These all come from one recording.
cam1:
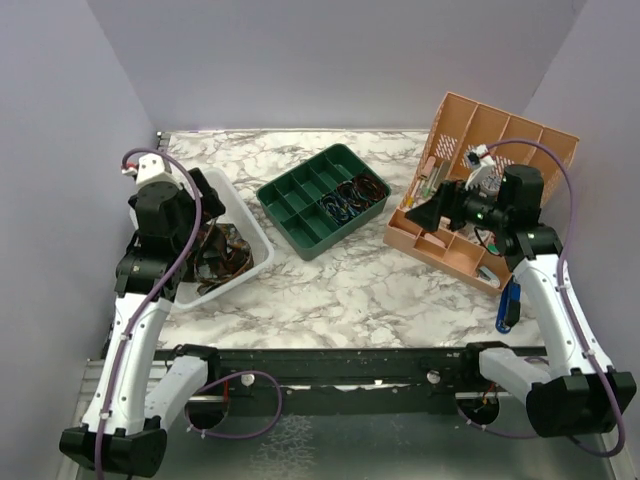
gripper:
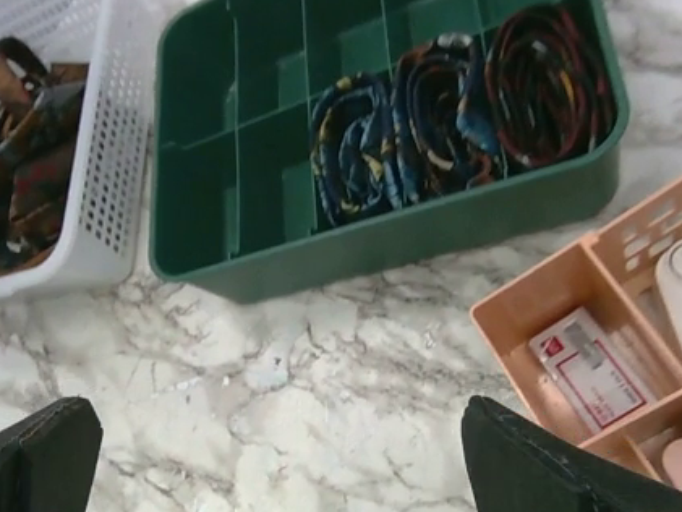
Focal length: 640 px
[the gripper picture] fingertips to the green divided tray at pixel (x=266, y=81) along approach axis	40.6 cm.
